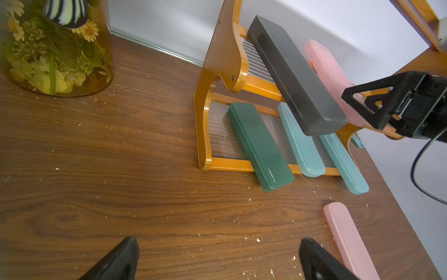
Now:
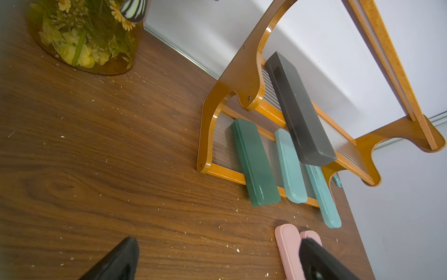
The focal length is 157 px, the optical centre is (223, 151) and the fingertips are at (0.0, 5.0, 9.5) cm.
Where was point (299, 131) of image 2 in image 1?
[298, 100]
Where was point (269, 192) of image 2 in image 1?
[280, 173]
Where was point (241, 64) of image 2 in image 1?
[220, 43]
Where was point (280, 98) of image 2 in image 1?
[270, 68]
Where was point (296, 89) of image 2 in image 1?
[286, 53]
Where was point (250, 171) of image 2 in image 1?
[255, 156]
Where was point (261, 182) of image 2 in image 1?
[269, 164]
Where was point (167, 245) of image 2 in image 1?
[183, 251]
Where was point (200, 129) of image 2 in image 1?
[196, 125]
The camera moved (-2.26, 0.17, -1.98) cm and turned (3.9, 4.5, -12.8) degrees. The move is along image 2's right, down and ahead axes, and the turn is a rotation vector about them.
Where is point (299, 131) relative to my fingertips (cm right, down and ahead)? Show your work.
In image 1: (298, 100)
Lens distortion: small
Corrected for the turn = (298, 100) rotated by (-3.9, -4.5, 12.8) degrees = (290, 129)
Shift in x = 290 - 299 = -9 px, too small to triangulate
Depth ≈ 22.5 cm
Right of the camera ≈ 10.8 cm
Down from the camera ≈ -2.7 cm
Offset = (right, down, depth) - fingertips = (10.8, -2.7, 22.5) - (0.0, 5.0, 9.5) = (10.8, -7.7, 13.0) cm
Is that point where the fingertips would close? no
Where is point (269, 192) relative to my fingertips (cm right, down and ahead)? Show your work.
In image 1: (280, 173)
Lens distortion: small
Corrected for the turn = (280, 173) rotated by (-3.9, -4.5, 12.8) degrees = (260, 194)
Shift in x = 260 - 269 = -9 px, too small to triangulate
Depth ≈ 32.8 cm
Right of the camera ≈ 9.6 cm
Down from the camera ≈ 8.0 cm
Offset = (right, down, depth) - fingertips = (9.6, 8.0, 32.8) - (0.0, 5.0, 9.5) = (9.6, 3.0, 23.3) cm
Is that point where the fingertips would close? no
